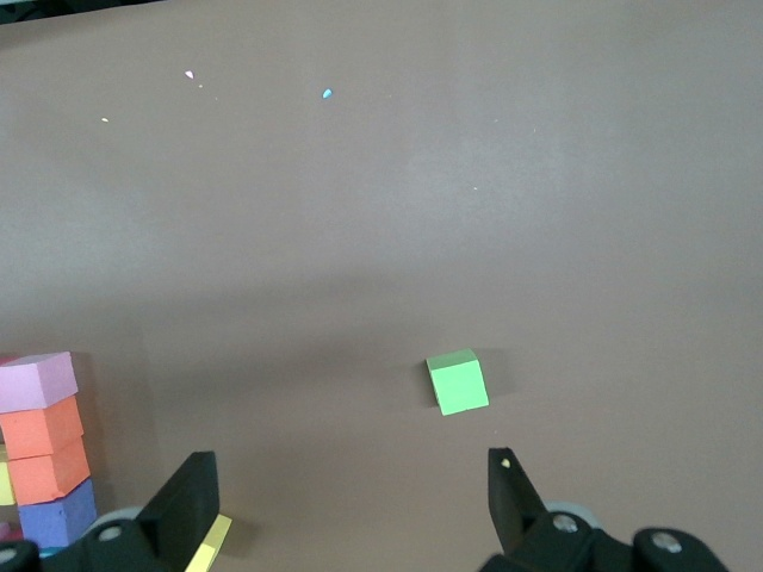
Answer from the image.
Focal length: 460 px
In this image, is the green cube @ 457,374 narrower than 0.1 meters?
Yes.
